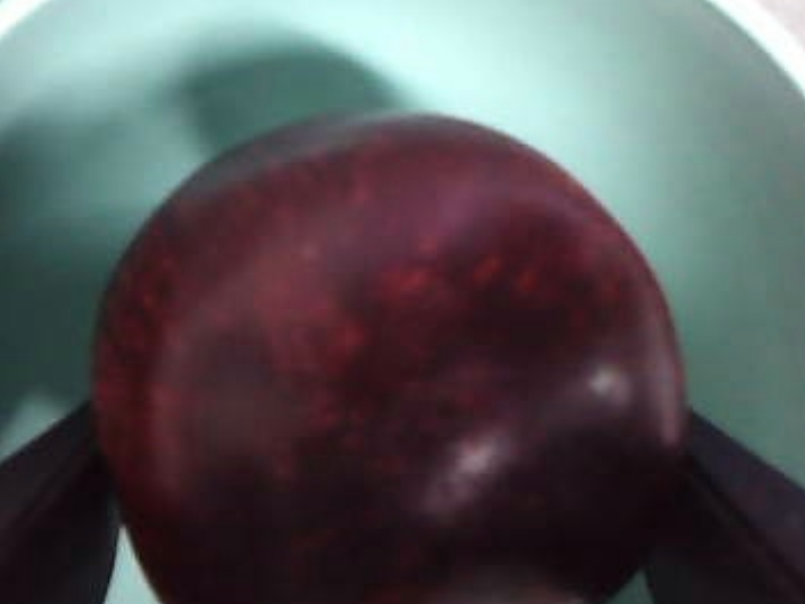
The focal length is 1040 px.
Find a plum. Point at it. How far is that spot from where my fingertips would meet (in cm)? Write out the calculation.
Where the fingertips would meet: at (389, 413), depth ≈ 12.3 cm
Plum: at (392, 408), depth ≈ 8.4 cm
Forward = object depth − fingertip depth = 8.4 − 12.3 = -3.9 cm
Right of the fingertips ≈ 0.0 cm
Down from the fingertips ≈ -1.0 cm
Distance = √(forward² + right² + down²) = √((-3.9)² + 0.0² + (-1.0)²) = 4.0 cm
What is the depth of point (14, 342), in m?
0.140
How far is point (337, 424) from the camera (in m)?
0.083
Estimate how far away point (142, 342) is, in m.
0.090
